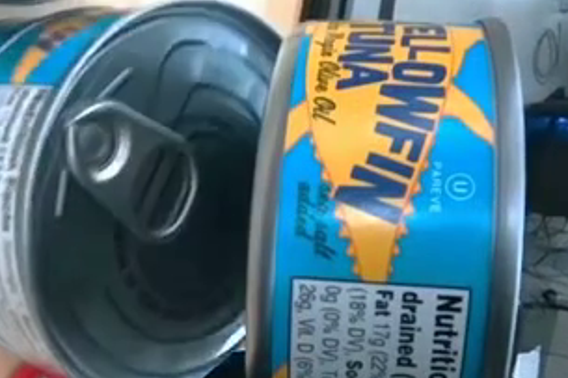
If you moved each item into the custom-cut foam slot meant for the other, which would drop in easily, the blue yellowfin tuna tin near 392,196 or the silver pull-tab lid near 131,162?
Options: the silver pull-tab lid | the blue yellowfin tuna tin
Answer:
the silver pull-tab lid
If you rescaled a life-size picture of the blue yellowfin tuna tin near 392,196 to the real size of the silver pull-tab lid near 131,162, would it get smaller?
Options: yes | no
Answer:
yes
